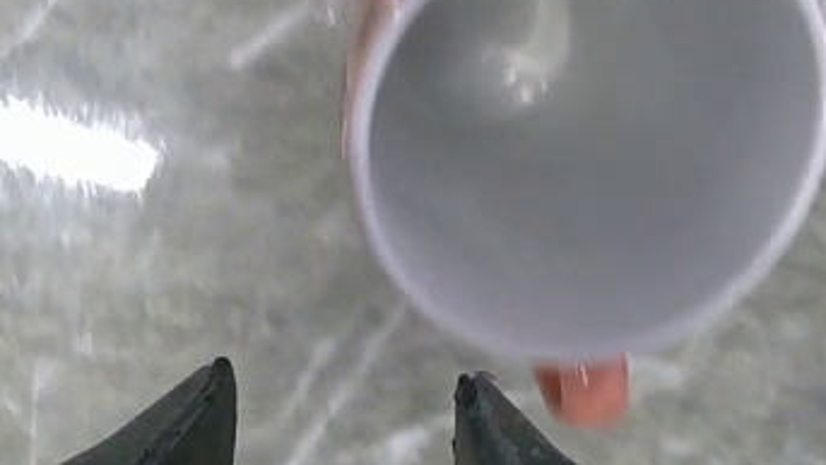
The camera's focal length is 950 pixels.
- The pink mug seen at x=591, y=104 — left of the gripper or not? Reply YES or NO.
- NO
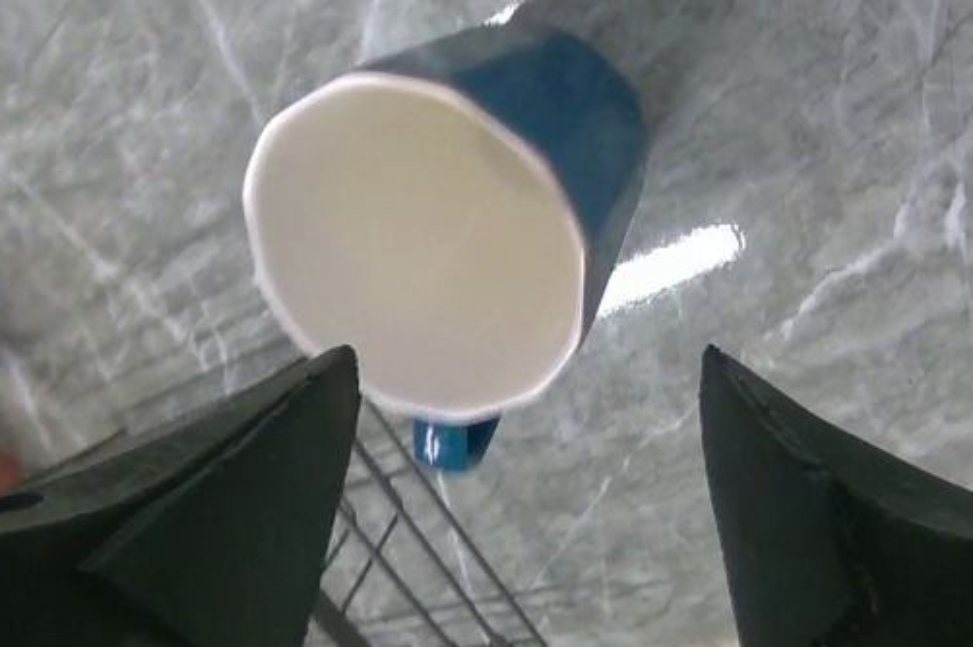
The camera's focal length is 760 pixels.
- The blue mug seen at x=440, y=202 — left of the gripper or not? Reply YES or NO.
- YES
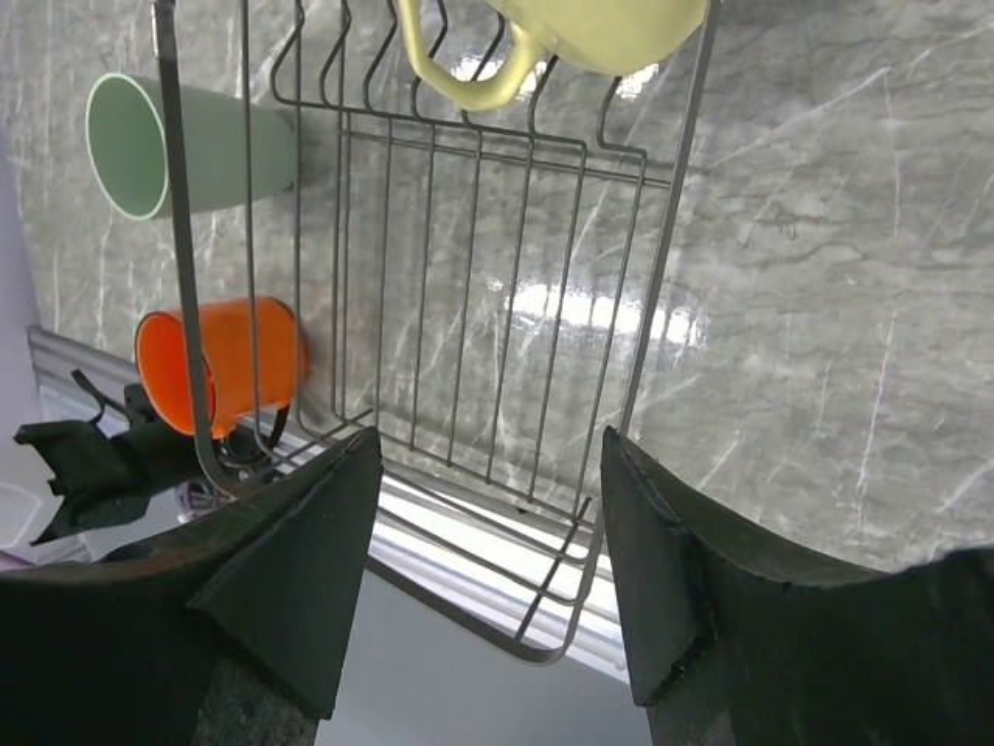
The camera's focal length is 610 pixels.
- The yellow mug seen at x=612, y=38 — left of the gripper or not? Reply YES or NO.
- NO
